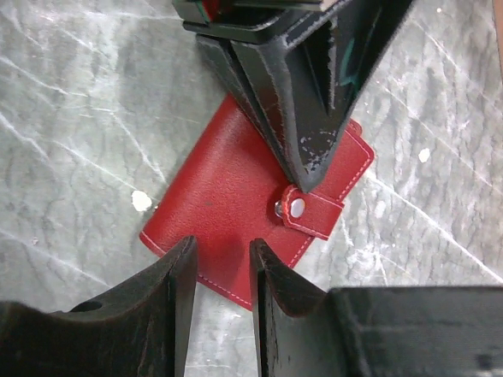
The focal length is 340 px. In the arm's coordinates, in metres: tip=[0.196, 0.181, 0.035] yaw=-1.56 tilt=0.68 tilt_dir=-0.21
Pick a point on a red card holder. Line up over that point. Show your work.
Red card holder: at (230, 197)
Going straight down, the gripper lands at: (224, 232)
Error right in the image ≈ 0.002 m
Error up in the image ≈ 0.017 m
Image right, in the arm's axes = (cos(yaw), sin(yaw)) = (cos(-1.56), sin(-1.56)) = (0.011, -1.000)
Image up, in the arm's axes = (-sin(yaw), cos(yaw)) = (1.000, 0.011)
Move = error right × image right + error up × image up = 0.002 × (0.011, -1.000) + 0.017 × (1.000, 0.011) = (0.017, -0.002) m
Target = tip + move = (0.196, 0.181) + (0.017, -0.002) = (0.213, 0.179) m
Distance to move = √(0.017² + (-0.002)²) = 0.017 m
Already lined up (within 0.02 m)? 0.017 < 0.02, so yes
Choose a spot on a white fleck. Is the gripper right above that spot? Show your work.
White fleck: at (142, 203)
Going straight down, the gripper lands at: (224, 232)
Error right in the image ≈ -0.040 m
Error up in the image ≈ 0.011 m
Image right, in the arm's axes = (cos(yaw), sin(yaw)) = (cos(-1.56), sin(-1.56)) = (0.011, -1.000)
Image up, in the arm's axes = (-sin(yaw), cos(yaw)) = (1.000, 0.011)
Move = error right × image right + error up × image up = -0.040 × (0.011, -1.000) + 0.011 × (1.000, 0.011) = (0.011, 0.040) m
Target = tip + move = (0.196, 0.181) + (0.011, 0.040) = (0.207, 0.221) m
Distance to move = √(0.011² + 0.040²) = 0.041 m
Lined up (within 0.02 m)? 0.041 ≥ 0.02, so no
